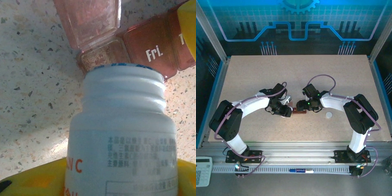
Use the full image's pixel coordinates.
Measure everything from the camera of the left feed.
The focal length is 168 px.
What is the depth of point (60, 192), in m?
0.06
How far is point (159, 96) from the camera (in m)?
0.07
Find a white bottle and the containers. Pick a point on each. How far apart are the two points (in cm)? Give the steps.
White bottle: pixel (124, 129), depth: about 5.6 cm
Containers: pixel (149, 47), depth: about 9.9 cm
Gap in the image plane: about 4.5 cm
Depth gap = 9.9 - 5.6 = 4.3 cm
Straight-line distance = sqrt(gap in the image plane^2 + depth gap^2) = sqrt(4.5^2 + 4.3^2) = 6.2 cm
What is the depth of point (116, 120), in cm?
5.7
